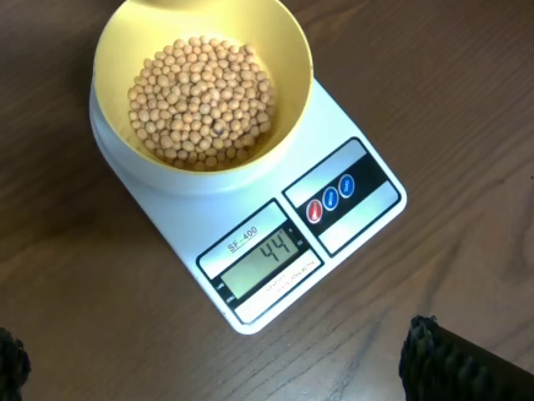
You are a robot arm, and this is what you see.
How far away is the pale yellow bowl at column 236, row 14 from the hand's fingertips?
(A) 15 cm
(B) 22 cm
(C) 10 cm
=> B
How far away is the white scale at column 261, row 237 from the hand's fingertips?
(A) 62 cm
(B) 17 cm
(C) 32 cm
=> B
